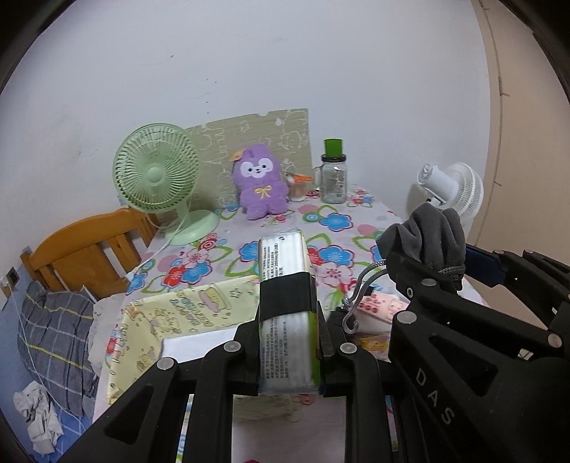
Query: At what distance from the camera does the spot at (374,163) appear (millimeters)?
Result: roughly 737 millimeters
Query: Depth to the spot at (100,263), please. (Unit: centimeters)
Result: roughly 65.9 centimeters
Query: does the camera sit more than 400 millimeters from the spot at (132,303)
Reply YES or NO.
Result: NO
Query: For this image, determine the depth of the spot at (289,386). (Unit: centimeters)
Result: roughly 6.5 centimeters
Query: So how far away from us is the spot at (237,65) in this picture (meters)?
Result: roughly 0.462 meters
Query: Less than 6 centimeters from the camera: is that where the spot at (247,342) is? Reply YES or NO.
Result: NO
